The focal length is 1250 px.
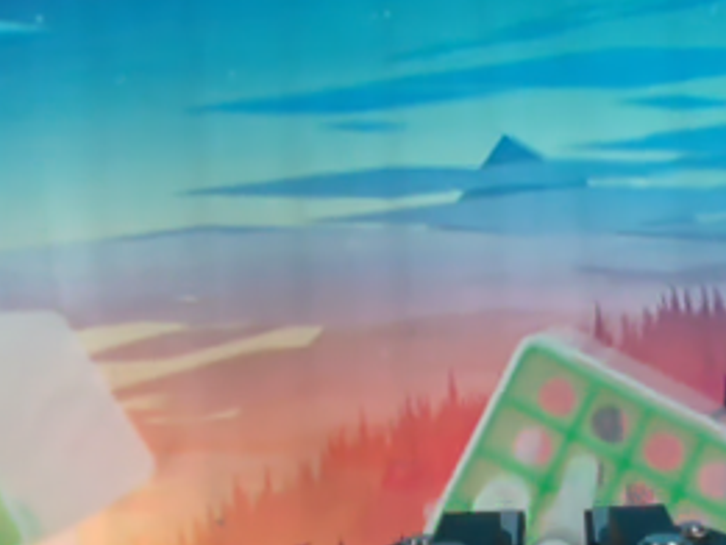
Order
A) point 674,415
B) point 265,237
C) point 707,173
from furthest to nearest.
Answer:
point 265,237 > point 707,173 > point 674,415

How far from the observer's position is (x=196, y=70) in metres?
0.536

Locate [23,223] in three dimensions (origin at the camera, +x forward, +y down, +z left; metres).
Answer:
(0.551, -0.021, 0.138)

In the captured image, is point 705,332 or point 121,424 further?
point 121,424

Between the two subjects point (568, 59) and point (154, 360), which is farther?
point (154, 360)

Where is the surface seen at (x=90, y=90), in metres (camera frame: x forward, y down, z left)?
(0.545, -0.076, 0.112)

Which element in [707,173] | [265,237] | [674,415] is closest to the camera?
[674,415]

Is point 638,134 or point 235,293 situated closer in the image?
point 638,134

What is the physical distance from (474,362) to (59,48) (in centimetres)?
21.6

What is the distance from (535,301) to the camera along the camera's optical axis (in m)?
0.509

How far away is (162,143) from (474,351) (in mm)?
155

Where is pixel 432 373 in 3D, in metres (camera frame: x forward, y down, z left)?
(0.519, 0.042, -0.028)

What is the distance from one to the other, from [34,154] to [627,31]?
9.87 inches

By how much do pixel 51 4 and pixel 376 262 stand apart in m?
0.174

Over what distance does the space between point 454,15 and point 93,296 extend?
189 mm

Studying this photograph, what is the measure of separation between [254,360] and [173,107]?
0.110 metres

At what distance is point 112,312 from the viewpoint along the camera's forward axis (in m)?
0.545

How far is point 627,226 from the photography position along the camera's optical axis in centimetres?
50.1

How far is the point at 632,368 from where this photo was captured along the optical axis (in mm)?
502

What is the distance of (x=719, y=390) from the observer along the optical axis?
0.495m

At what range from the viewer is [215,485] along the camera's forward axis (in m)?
0.537

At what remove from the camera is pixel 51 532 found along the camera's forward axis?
0.550 metres

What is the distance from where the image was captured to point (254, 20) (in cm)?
53.0
